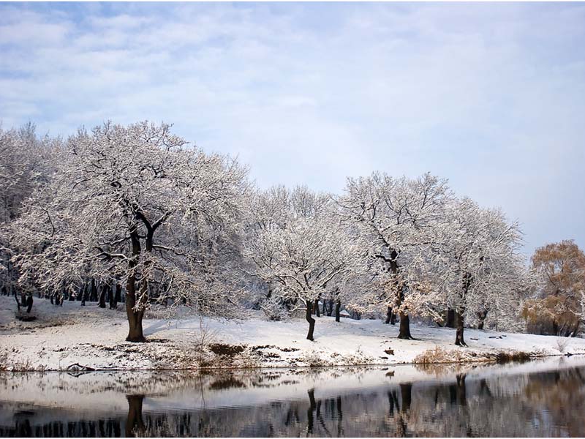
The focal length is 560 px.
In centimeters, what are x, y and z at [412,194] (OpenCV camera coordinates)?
(990, -201, 4608)

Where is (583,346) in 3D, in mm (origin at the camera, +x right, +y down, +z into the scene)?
(26761, 11683, 51233)

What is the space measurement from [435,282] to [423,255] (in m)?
2.61

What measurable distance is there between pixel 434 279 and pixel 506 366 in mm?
8411

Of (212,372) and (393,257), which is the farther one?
(393,257)

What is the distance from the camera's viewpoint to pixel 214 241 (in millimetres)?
37836

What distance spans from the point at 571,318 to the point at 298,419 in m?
48.0

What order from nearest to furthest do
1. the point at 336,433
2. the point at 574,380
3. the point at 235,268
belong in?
1. the point at 336,433
2. the point at 574,380
3. the point at 235,268

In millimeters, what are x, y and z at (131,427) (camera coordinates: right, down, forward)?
(-4916, 6347, 17262)

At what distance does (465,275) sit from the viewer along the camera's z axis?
42671mm

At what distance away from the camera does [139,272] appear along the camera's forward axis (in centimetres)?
3452

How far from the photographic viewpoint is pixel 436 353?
38923mm

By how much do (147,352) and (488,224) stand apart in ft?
107

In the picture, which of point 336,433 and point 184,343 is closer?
point 336,433

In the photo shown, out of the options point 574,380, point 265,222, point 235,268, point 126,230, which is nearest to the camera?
point 574,380

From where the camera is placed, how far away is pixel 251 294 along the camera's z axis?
43.1 metres

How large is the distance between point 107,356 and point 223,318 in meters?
11.0

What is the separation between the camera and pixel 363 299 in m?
42.8

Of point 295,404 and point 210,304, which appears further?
point 210,304

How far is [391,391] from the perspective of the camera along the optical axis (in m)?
25.1

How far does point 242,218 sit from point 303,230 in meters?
7.37

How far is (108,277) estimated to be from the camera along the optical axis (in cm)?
3481

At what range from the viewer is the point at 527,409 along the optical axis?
21.1m
